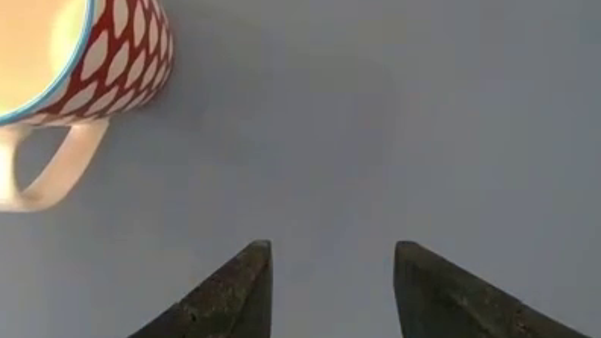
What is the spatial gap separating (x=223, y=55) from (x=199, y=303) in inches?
7.05

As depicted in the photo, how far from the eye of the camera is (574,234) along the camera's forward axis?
22.9cm

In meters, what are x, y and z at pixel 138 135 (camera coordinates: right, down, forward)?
(-0.080, -0.016, 0.241)

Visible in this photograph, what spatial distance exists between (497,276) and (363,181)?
0.255ft

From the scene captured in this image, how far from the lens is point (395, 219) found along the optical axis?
235mm

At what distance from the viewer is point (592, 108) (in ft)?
0.737

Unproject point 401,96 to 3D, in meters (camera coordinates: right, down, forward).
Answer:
(0.047, -0.034, 0.230)

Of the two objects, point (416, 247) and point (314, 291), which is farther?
point (314, 291)

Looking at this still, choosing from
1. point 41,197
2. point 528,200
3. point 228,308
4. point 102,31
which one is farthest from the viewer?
point 528,200

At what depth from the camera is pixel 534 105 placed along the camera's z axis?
226 mm

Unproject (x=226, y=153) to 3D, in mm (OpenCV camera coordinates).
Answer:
(-36, -7, 238)

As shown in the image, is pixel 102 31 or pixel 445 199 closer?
pixel 102 31

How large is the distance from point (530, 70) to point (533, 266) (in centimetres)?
9.1

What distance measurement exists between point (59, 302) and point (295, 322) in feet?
0.404

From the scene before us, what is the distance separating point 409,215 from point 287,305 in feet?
0.242

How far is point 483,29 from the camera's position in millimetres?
225

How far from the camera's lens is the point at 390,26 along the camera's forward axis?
228 mm

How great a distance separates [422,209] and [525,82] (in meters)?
0.074

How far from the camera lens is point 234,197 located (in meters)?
0.240

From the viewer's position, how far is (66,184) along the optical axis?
0.621ft

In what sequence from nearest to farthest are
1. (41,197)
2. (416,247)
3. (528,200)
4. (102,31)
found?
(416,247) → (102,31) → (41,197) → (528,200)

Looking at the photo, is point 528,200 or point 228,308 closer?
point 228,308

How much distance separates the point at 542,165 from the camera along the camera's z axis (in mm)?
228
